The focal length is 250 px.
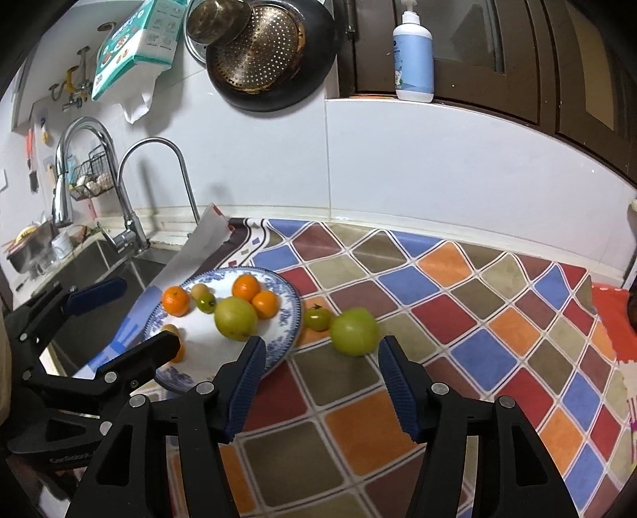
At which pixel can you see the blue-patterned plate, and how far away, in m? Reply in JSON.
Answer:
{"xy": [293, 319], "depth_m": 0.283}

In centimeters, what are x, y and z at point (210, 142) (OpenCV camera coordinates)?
(-21.9, -26.0, 39.8)

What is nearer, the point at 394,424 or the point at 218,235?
the point at 394,424

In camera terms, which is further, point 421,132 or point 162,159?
point 162,159

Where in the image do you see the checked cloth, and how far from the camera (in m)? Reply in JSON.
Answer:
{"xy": [458, 319], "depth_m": 0.279}

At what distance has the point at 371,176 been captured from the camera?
14.17 inches

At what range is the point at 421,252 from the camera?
366 mm

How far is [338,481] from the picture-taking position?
0.481 feet

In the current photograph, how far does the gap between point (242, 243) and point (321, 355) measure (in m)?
0.29

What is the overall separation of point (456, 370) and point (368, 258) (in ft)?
0.74

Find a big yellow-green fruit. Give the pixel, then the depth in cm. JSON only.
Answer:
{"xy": [236, 318], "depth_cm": 24.9}

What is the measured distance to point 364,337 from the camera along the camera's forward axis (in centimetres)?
23.0

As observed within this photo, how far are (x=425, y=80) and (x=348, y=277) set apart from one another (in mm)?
324

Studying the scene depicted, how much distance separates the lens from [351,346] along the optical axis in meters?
0.23

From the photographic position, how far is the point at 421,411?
0.07 m

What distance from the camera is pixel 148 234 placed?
1.868 feet

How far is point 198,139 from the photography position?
0.40 meters

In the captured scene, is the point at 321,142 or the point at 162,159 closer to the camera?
the point at 321,142

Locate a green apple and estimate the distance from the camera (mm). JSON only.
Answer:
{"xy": [354, 332], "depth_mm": 232}

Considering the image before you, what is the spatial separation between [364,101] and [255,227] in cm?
29.6

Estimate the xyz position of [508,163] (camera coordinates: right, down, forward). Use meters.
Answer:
(0.282, -0.167, 0.265)
